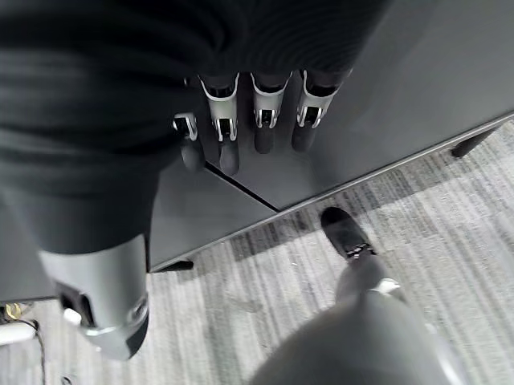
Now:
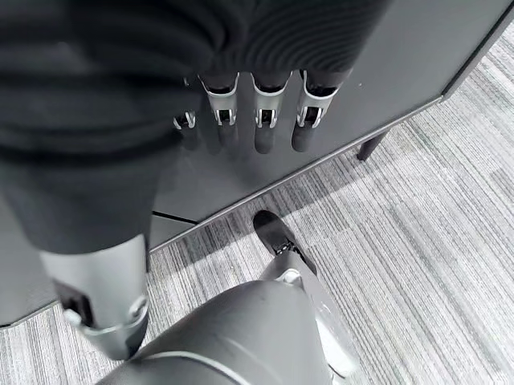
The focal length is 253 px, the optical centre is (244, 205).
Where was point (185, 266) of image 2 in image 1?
[245, 257]
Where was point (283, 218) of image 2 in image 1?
[355, 217]
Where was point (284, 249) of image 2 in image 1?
[358, 251]
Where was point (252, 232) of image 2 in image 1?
[319, 229]
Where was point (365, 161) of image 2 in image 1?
[461, 158]
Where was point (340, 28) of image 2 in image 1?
on the gripper
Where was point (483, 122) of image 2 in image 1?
out of view
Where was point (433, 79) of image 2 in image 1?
out of view
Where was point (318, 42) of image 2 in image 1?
on the gripper
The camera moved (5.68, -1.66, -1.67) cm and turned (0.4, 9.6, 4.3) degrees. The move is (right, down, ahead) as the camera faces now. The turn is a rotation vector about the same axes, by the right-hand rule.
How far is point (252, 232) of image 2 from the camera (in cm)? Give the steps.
Same point in image 1: (319, 229)
Lens distortion: small
Without the rotation = (319, 229) rotated by (-0.4, -9.6, -4.3) degrees = (276, 226)
Parallax in x = 276 - 252 = 24 px
Pixels from centre = 276 - 244 = 32 px
Depth = (focal length * move right - pixels from centre * move ahead) / parallax = (253 * 5.68 - 32 * (-1.67)) / 24 = (1437.04 - (-53.44)) / 24 = 1490.48 / 24 = 62.1 cm
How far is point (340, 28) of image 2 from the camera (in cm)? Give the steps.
Same point in image 1: it moves with the camera, so can't triangulate
Depth by eye ~ 6.3 cm
